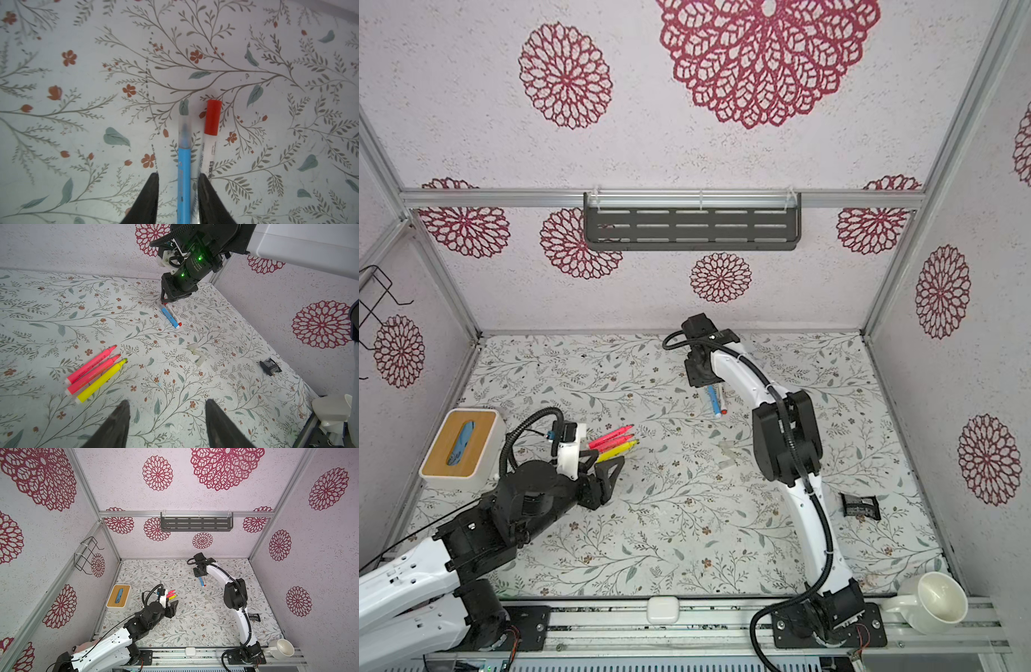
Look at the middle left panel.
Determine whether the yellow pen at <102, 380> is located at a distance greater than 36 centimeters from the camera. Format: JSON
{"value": false}

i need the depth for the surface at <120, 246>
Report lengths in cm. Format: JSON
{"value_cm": 49.7}

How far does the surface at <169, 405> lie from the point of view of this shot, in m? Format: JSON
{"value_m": 0.289}

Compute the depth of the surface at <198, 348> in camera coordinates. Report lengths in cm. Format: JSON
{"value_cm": 42.6}

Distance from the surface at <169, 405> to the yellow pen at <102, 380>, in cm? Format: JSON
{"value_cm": 15.7}

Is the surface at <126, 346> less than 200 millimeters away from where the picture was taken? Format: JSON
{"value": false}

